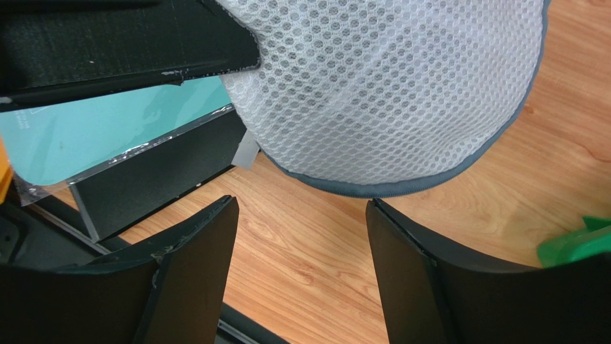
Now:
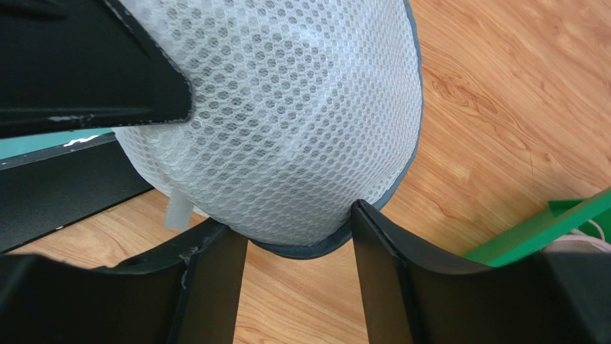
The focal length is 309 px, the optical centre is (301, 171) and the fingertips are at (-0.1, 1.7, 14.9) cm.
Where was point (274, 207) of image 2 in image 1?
[325, 149]
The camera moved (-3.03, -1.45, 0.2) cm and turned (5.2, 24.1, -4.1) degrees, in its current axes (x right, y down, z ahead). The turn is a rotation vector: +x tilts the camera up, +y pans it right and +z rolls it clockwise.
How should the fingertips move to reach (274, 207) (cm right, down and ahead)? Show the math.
Same point in image 1: (325, 149)
Lens distortion: small
With the camera's turn undone = (325, 149) rotated by (-5.2, -24.1, 4.1) degrees = (191, 174)
Disparity in x = 191 - 274 = -83 px
Pixels from centre = 191 - 301 = -110 px
Depth = (focal length · move right - pixels from centre · move ahead) / disparity = (309 · (-3.03) - (-110) · 0.2) / (-83) = (-936.27 - (-22)) / (-83) = -914.27 / (-83) = 11.0 cm
Right of the camera = (x - centre x) · depth / focal length = (274 - 301) · 11.0 / 309 = -1.0 cm
Down from the camera = (y - centre y) · depth / focal length = (207 - 171) · 11.0 / 309 = 1.3 cm
Offset = (right, down, depth) - fingertips = (-1.0, 1.3, 11.0) - (-0.1, 1.7, 14.9) = (-0.9, -0.4, -3.9) cm
Between the fingers? no
